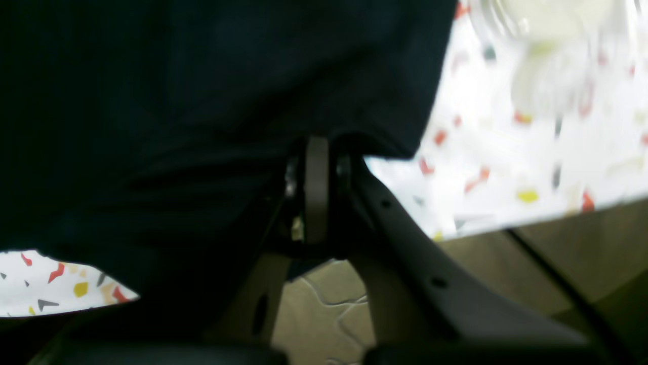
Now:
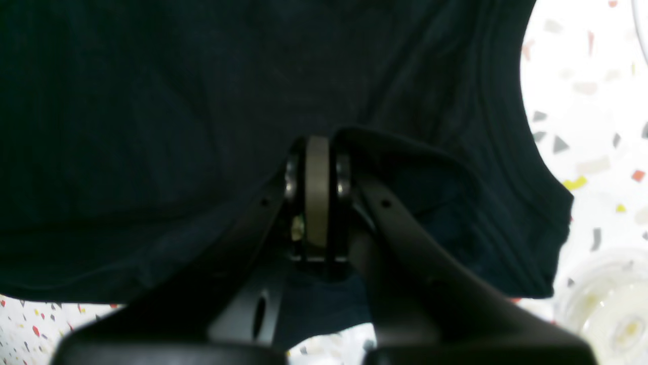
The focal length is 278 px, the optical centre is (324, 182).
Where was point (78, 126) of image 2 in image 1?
out of view
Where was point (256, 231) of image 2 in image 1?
on the gripper
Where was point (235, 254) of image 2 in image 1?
on the gripper
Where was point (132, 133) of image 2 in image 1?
out of view
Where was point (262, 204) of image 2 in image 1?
on the gripper
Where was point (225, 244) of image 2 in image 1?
on the gripper
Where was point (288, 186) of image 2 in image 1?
on the gripper
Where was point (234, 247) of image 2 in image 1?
on the gripper
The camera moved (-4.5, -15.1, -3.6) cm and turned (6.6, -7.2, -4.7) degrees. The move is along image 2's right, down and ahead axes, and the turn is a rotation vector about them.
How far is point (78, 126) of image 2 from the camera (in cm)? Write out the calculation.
Same point in image 1: out of view, so can't triangulate
Estimated depth: about 20.4 cm
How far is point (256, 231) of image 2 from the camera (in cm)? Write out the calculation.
Same point in image 1: it moves with the camera, so can't triangulate
Estimated depth: about 7.3 cm
